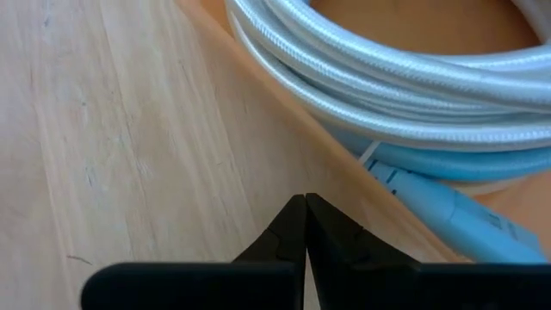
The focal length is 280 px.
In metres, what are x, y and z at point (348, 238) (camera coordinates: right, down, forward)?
(0.018, 0.020, 0.069)

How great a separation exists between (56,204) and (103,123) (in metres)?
0.042

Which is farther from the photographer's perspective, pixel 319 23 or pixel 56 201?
pixel 56 201

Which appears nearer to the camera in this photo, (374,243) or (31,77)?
(374,243)

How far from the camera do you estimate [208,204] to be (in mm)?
121

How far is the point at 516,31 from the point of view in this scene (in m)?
0.125

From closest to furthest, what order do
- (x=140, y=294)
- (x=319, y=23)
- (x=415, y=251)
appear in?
(x=140, y=294) < (x=319, y=23) < (x=415, y=251)

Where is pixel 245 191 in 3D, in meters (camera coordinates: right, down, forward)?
(-0.013, 0.015, 0.121)

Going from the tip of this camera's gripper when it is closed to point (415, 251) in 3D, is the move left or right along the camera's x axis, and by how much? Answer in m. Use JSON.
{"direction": "right", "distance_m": 0.045}

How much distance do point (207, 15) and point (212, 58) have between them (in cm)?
2.4

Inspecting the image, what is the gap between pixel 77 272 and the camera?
0.120 m

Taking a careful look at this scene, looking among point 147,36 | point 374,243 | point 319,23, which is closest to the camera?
point 374,243

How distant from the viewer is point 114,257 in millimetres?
120

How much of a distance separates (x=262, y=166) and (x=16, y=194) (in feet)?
0.378

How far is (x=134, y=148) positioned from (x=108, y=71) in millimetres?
43

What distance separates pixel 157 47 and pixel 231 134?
0.194 ft

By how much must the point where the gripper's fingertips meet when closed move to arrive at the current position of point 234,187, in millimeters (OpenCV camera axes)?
(-29, -5, 13)

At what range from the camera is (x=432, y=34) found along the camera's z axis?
0.421 ft

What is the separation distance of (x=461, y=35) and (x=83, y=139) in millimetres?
183

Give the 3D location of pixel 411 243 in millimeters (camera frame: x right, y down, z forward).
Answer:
(55, 35, 112)

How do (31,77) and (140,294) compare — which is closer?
(140,294)

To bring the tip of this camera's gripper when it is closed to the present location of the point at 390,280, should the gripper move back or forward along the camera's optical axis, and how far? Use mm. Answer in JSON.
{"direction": "back", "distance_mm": 68}

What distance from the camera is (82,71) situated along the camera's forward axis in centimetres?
13.7

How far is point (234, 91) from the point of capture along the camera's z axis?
13.0 centimetres

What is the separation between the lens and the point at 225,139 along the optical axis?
0.413 ft

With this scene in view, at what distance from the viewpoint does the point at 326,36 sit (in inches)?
3.57

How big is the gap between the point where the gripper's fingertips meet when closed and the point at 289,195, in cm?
1.2
